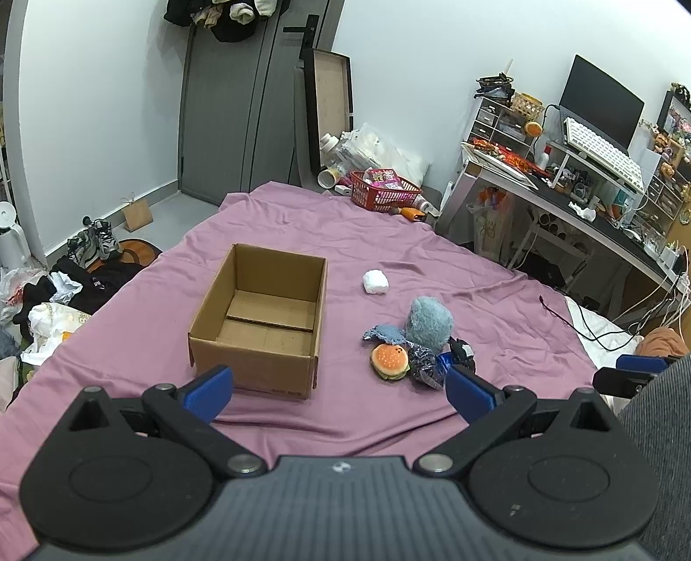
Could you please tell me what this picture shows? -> A robot's black and blue grippers face a cloth-covered surface holding an open cardboard box and a small group of assorted items, in a cluttered room.
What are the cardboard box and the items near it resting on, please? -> A pink-purple cloth
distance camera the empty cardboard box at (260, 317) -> 511 mm
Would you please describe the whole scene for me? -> An open, empty cardboard box sits on a pink-purple cloth beside a small group of items, including a toy-like burger and a fuzzy grey-blue object, with black and blue grippers in the foreground. A red basket and plastic bags are at the far end of the cloth, near a grey door. To the right is a cluttered desk with a monitor and a white keyboard, and clothes and shoes lie on the left.
